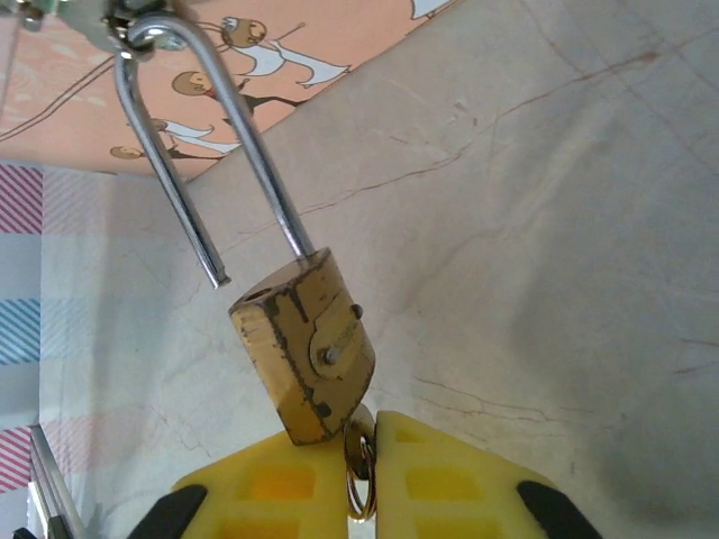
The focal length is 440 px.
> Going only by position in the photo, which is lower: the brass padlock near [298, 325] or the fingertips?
the fingertips
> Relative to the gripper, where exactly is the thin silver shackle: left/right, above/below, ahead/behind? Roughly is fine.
0.04 m left, 0.08 m up, 0.02 m forward
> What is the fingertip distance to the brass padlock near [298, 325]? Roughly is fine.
0.04 m
